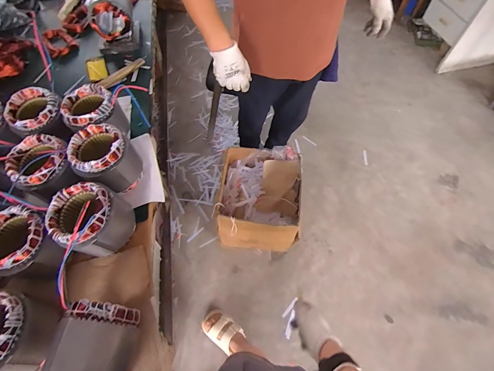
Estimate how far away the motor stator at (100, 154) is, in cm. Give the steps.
Opposite edges: (67, 160), (141, 160)
Actual size ≈ 20.3 cm
Size in pixels = 141 − 67 = 74 px
Focal length ≈ 280 px
Distance from the camera = focal length × actual size / size in pixels = 280 × 20.3 / 74 = 76.8 cm
